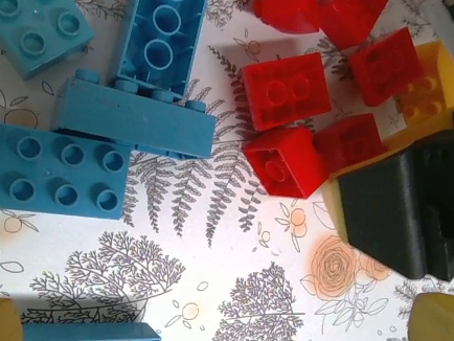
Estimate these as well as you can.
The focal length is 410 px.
the orange lego at (x=438, y=91) axial distance ahead of gripper: 7.0 inches
the orange lego at (x=438, y=91) horizontal offset from tool tip: right: 5.6 inches
